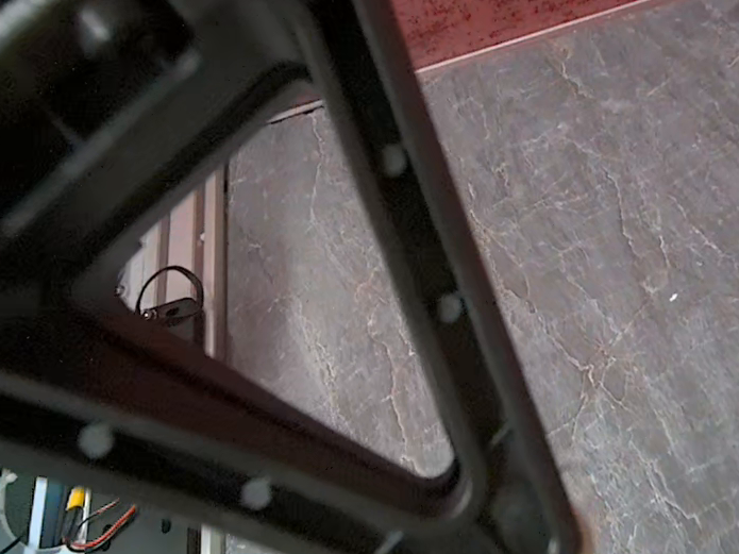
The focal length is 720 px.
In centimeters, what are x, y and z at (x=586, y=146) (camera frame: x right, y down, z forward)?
(16.7, -9.4, 52.5)

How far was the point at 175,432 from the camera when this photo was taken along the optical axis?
7.2 cm

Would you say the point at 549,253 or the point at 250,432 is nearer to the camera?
the point at 250,432

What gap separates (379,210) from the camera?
6.9 centimetres

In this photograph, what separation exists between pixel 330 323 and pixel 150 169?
45.2 centimetres

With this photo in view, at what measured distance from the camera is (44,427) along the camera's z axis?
0.072m

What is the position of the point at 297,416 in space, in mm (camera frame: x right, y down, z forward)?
(-8, 16, 91)

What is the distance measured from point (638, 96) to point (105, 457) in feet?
1.752

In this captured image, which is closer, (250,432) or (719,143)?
(250,432)

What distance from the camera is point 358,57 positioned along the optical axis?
0.067 meters

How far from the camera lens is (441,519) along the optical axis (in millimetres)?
76

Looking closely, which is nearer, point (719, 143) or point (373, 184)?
point (373, 184)

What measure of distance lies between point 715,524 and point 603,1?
460mm

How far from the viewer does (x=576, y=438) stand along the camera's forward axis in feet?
1.395

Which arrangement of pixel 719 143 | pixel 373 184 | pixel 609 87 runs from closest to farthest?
pixel 373 184 < pixel 719 143 < pixel 609 87

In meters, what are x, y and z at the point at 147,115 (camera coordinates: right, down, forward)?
(-0.019, -0.014, 0.072)

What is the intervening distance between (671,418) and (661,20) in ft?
1.058

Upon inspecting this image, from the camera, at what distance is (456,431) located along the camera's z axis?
0.075 metres

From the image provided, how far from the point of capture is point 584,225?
0.493 m

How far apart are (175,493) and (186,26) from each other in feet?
0.131

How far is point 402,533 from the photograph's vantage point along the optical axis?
2.97 inches

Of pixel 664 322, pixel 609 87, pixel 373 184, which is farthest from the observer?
pixel 609 87

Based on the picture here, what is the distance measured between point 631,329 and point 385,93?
415 millimetres
